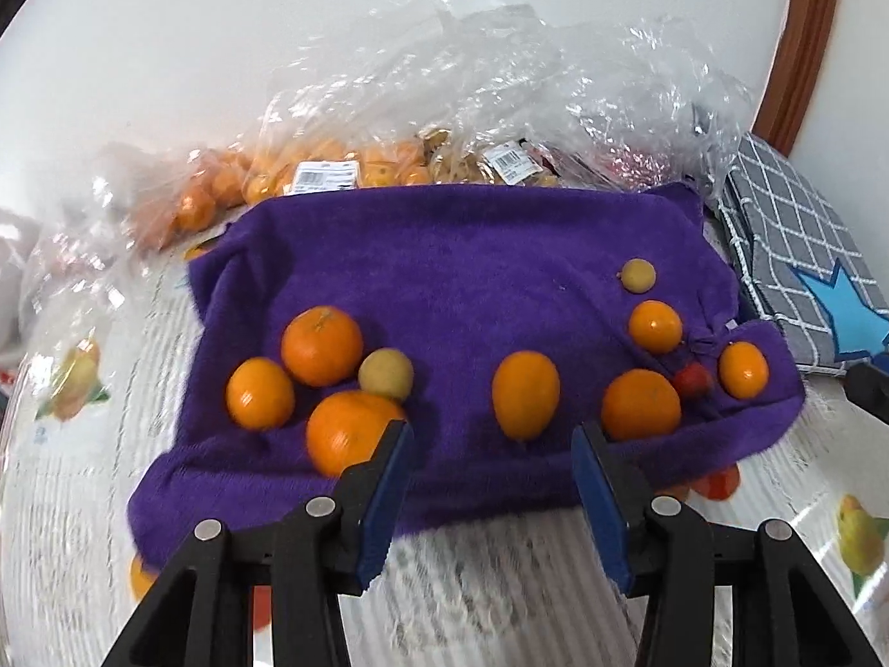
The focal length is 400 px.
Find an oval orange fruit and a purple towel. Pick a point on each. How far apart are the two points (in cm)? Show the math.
Oval orange fruit: pixel (525, 383), depth: about 17.7 cm
Purple towel: pixel (458, 276), depth: about 25.8 cm
Gap across the image: about 7.0 cm
Depth gap = 25.8 - 17.7 = 8.1 cm
Total distance = sqrt(gap across the image^2 + depth gap^2) = sqrt(7.0^2 + 8.1^2) = 10.7 cm
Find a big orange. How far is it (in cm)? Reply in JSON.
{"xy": [322, 343], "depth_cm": 17.6}
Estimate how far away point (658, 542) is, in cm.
6.7
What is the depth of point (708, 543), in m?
0.06
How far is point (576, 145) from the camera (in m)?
0.33
